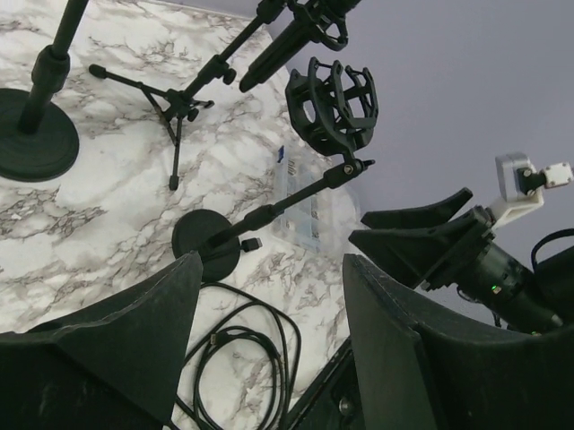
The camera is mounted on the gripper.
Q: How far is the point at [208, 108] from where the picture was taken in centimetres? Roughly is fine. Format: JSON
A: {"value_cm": 62}
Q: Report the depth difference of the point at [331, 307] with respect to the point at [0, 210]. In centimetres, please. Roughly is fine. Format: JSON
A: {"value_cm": 32}
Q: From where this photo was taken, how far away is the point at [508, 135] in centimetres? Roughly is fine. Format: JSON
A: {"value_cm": 67}
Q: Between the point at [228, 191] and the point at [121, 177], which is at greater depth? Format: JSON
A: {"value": "point at [228, 191]"}
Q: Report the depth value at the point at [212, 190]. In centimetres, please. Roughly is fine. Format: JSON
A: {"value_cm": 56}
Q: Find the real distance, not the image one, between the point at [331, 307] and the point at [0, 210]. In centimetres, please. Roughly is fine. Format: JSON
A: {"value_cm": 53}
